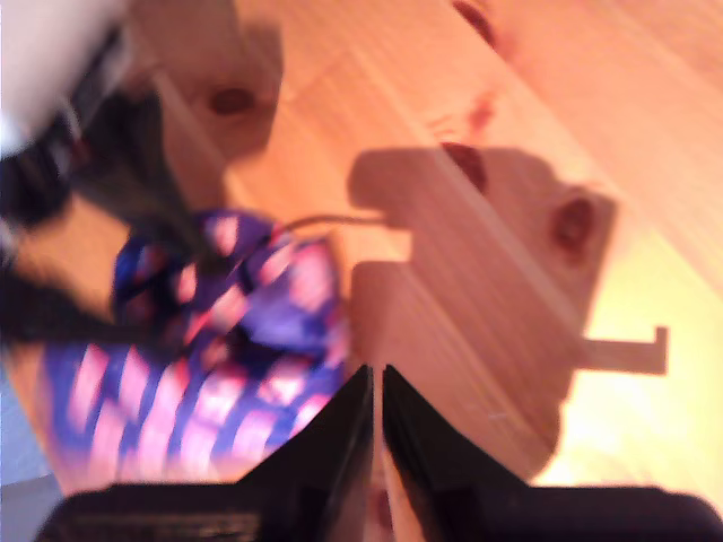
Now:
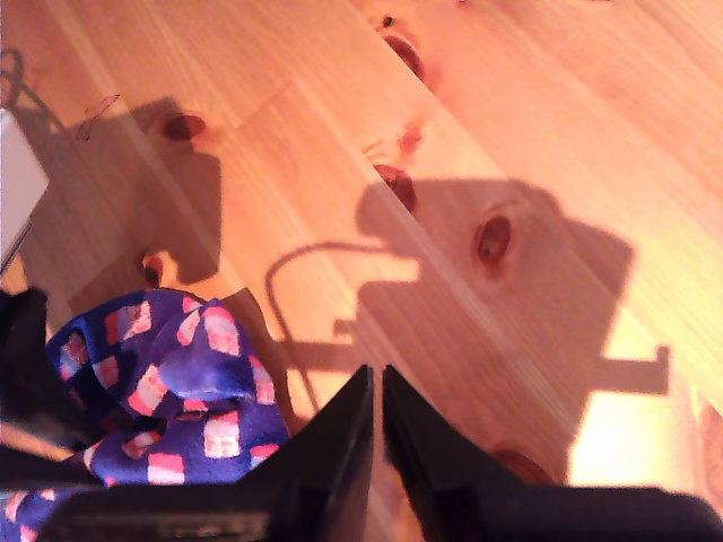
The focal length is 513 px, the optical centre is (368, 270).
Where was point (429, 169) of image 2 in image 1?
[502, 147]
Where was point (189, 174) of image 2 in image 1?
[238, 150]
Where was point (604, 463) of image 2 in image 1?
[695, 465]
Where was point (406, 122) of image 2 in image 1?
[476, 96]
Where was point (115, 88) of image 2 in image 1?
[156, 58]
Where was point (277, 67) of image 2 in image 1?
[333, 35]
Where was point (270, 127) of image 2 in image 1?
[326, 100]
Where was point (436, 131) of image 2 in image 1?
[510, 105]
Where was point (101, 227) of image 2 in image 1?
hidden
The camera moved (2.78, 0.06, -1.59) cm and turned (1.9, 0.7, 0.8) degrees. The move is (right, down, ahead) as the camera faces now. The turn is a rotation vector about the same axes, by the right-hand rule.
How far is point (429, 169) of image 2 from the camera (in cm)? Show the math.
Same point in image 1: (502, 147)
Lens distortion: small
Without the rotation = (502, 147) rotated by (-1.9, -0.7, -0.8) degrees = (493, 163)
Shift in x = 493 - 429 = 64 px
Pixels from centre = 493 - 368 = 125 px
Depth = (focal length * move right - pixels from centre * move ahead) / shift = (513 * 2.78 - 125 * (-1.59)) / 64 = (1426.14 - (-198.75)) / 64 = 1624.89 / 64 = 25.4 cm
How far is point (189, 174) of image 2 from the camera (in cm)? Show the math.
Same point in image 1: (238, 150)
Lens distortion: small
Without the rotation = (238, 150) rotated by (-1.9, -0.7, -0.8) degrees = (231, 169)
Shift in x = 231 - 189 = 42 px
Pixels from centre = 231 - 368 = -137 px
Depth = (focal length * move right - pixels from centre * move ahead) / shift = (513 * 2.78 - (-137) * (-1.59)) / 42 = (1426.14 - 217.83) / 42 = 1208.31 / 42 = 28.8 cm
